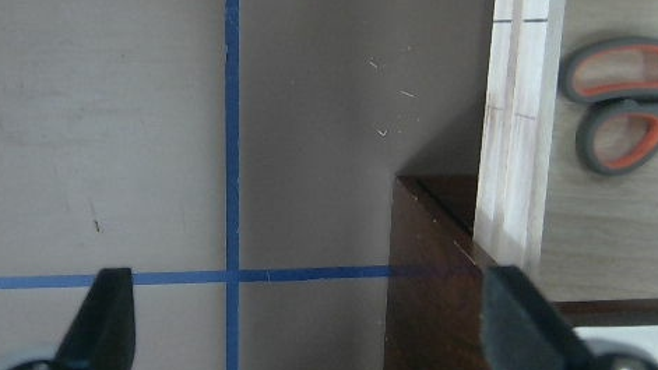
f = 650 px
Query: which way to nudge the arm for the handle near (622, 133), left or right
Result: right
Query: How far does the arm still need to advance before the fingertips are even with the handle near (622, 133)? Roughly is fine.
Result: approximately 22 centimetres
